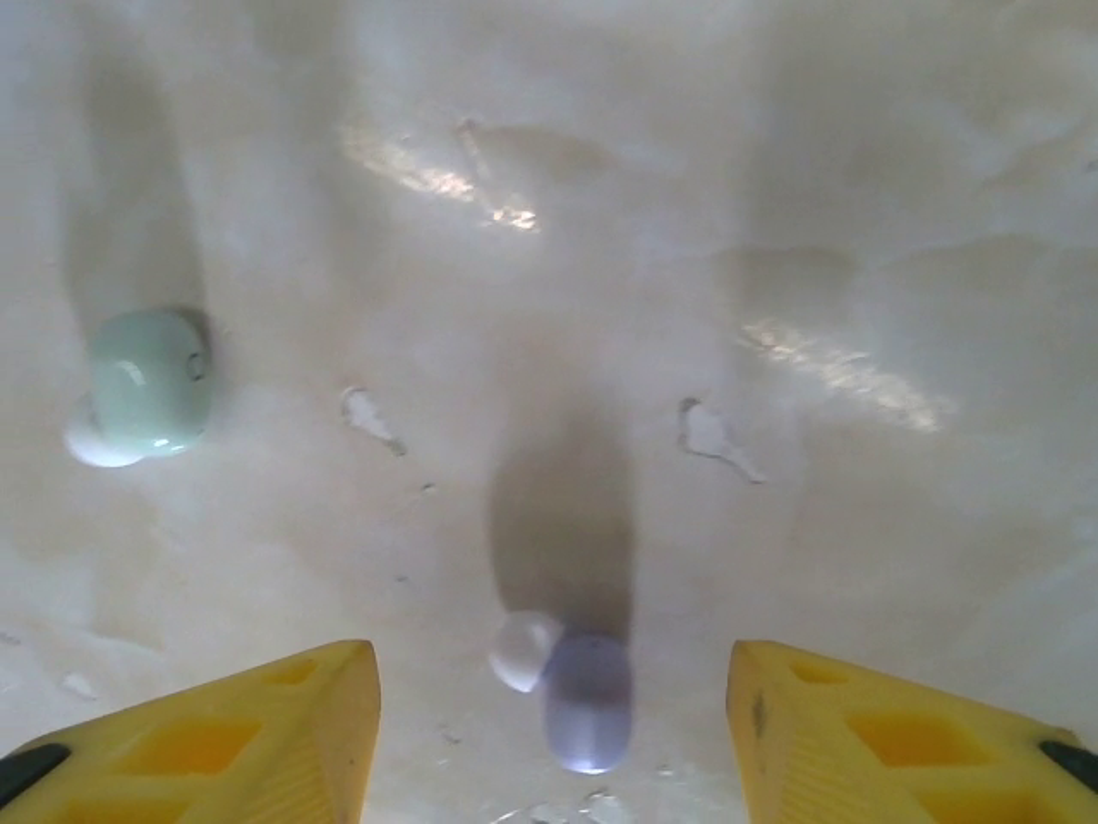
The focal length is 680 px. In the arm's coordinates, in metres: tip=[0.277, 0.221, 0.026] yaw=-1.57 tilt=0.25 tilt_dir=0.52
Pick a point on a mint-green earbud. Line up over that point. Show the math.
Mint-green earbud: at (151, 381)
Spot straight below the gripper: (566, 611)
Offset right in the image: about -0.057 m
Offset up in the image: about 0.039 m
Image right, in the arm's axes = (cos(yaw), sin(yaw)) = (cos(-1.57), sin(-1.57)) = (0.001, -1.000)
Image up, in the arm's axes = (-sin(yaw), cos(yaw)) = (1.000, 0.001)
Move = offset right * image right + offset up * image up = -0.057 * (0.001, -1.000) + 0.039 * (1.000, 0.001) = (0.039, 0.057) m
New position = tip + move = (0.277, 0.221) + (0.039, 0.057) = (0.316, 0.278) m
Distance to move = sqrt(0.039^2 + 0.057^2) = 0.069 m
Lined up already (within 0.02 m)? 0.069 >= 0.02, so no
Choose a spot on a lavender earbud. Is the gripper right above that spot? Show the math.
Lavender earbud: at (587, 701)
Spot straight below the gripper: (566, 611)
Offset right in the image: about 0.004 m
Offset up in the image: about -0.010 m
Image right, in the arm's axes = (cos(yaw), sin(yaw)) = (cos(-1.57), sin(-1.57)) = (0.001, -1.000)
Image up, in the arm's axes = (-sin(yaw), cos(yaw)) = (1.000, 0.001)
Move = offset right * image right + offset up * image up = 0.004 * (0.001, -1.000) + (-0.010) * (1.000, 0.001) = (-0.010, -0.004) m
New position = tip + move = (0.277, 0.221) + (-0.010, -0.004) = (0.267, 0.217) m
Distance to move = sqrt((-0.010)^2 + (-0.004)^2) = 0.011 m
Lined up (within 0.02 m)? 0.011 < 0.02, so yes
